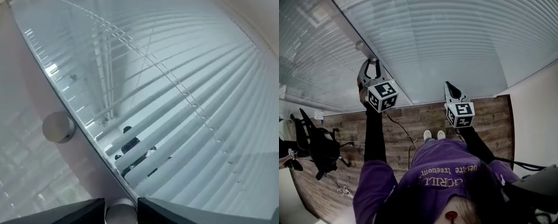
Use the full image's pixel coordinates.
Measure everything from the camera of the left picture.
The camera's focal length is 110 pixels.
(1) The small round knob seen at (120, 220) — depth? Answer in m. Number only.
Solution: 0.071
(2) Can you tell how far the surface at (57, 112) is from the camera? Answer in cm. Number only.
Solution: 9.6
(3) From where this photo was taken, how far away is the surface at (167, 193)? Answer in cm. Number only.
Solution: 11.7
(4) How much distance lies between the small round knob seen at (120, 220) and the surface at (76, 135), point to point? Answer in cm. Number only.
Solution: 9.6
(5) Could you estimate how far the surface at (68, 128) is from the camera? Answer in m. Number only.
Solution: 0.093
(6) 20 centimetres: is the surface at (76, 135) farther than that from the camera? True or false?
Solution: False
